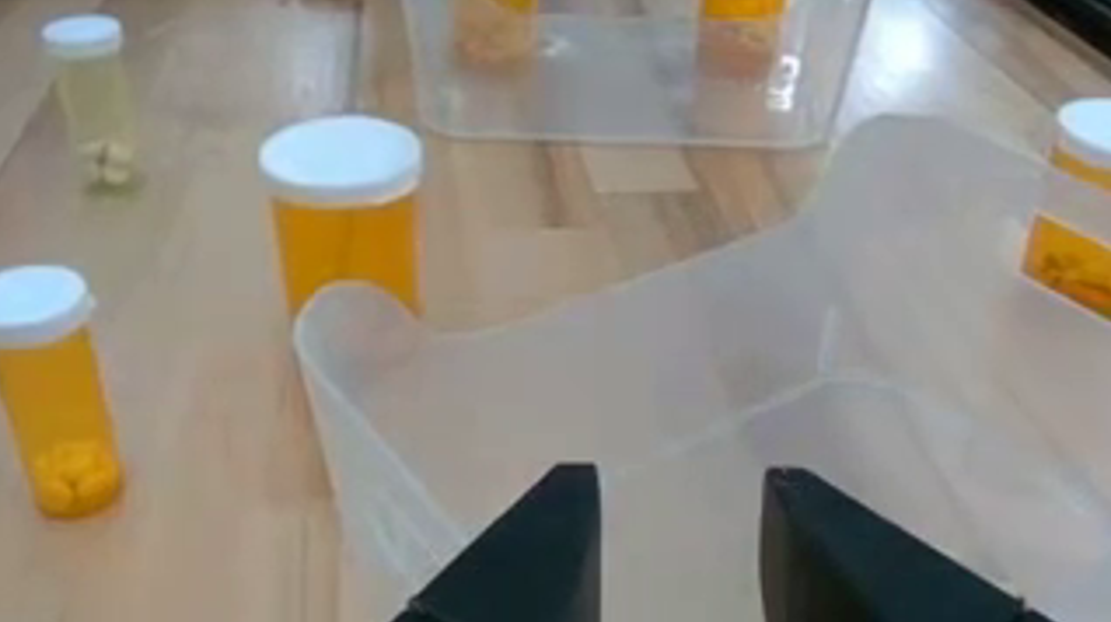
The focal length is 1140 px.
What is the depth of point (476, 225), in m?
0.430
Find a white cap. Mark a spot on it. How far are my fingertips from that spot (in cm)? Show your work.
Where the fingertips would meet: at (693, 508), depth: about 10.9 cm
White cap: at (340, 162), depth: about 31.6 cm
Ahead = object depth - fingertip depth = 31.6 - 10.9 = 20.7 cm
Right of the fingertips: about -7.8 cm
Down from the fingertips: about -6.1 cm
Total distance = sqrt(ahead^2 + right^2 + down^2) = sqrt(20.7^2 + (-7.8)^2 + (-6.1)^2) = 22.9 cm
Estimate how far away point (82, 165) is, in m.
0.438
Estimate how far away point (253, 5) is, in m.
0.623
